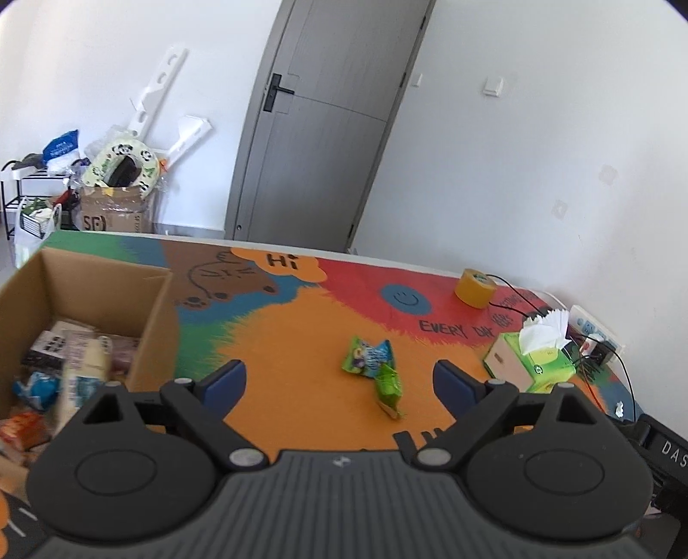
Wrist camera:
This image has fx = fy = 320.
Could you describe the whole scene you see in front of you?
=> A colorful painted tabletop holds a cardboard box of packaged items, two small wrapped packets, a yellow roll of tape and a tissue box with some cables nearby. Two dark gripper fingers with blue pads reach in from the bottom of the view. Behind the table are white walls, a grey door and some clutter piled in the corner.
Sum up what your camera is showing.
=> Your gripper is facing a brightly painted table with an open cardboard box and a few small items on it, in a white-walled room with a closed door.
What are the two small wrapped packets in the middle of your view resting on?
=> They are resting on the colorful tabletop.
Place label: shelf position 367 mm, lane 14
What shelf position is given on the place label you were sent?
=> 367 mm
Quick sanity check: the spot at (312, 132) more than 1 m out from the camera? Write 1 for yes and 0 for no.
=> 1
